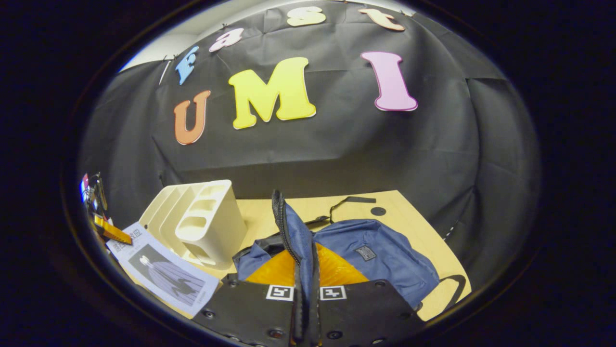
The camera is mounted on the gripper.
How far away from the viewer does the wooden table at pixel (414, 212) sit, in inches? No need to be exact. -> 19
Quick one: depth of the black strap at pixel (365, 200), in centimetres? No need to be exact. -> 61
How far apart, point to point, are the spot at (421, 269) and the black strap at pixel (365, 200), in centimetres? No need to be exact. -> 41
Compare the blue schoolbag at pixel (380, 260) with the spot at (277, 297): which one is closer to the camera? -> spot at (277, 297)
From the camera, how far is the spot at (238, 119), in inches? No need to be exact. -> 23
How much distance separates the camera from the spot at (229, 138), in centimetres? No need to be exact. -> 61
